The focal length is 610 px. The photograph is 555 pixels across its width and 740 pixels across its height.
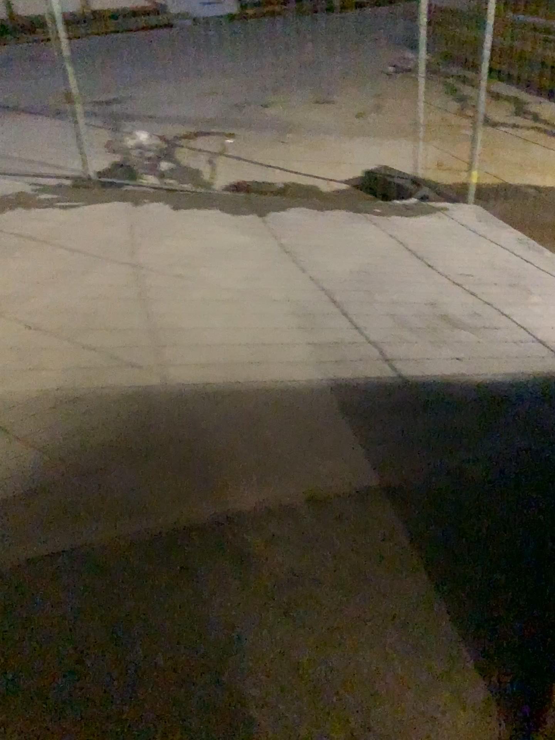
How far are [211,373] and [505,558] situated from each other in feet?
4.64

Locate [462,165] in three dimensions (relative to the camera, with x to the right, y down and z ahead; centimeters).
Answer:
(122, -129, 402)

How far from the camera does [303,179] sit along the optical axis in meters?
4.71

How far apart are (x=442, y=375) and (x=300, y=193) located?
272 centimetres

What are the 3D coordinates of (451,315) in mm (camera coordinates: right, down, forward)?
(815, -219, 2861)

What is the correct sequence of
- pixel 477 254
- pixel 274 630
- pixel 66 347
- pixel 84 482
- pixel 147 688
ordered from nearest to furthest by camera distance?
pixel 147 688, pixel 274 630, pixel 84 482, pixel 66 347, pixel 477 254

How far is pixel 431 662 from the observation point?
140 cm

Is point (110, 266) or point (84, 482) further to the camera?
point (110, 266)

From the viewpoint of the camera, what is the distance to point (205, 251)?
3.99 metres

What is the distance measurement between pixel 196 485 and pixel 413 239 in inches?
94.1

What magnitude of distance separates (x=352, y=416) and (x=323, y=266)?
4.95 ft

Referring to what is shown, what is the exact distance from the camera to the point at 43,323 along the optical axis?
129 inches

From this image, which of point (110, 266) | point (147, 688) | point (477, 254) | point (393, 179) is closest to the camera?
point (147, 688)

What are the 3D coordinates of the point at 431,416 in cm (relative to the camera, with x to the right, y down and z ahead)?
(55, 19, 220)

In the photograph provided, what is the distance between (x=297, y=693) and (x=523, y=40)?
3.49 m

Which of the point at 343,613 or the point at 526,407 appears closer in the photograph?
the point at 343,613

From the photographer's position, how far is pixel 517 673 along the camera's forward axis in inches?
53.6

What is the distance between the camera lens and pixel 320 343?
275 cm

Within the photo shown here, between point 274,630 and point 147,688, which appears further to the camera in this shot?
point 274,630

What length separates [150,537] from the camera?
71.2 inches

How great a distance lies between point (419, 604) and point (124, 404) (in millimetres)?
1417

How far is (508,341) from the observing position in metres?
2.59

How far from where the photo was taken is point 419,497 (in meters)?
1.86
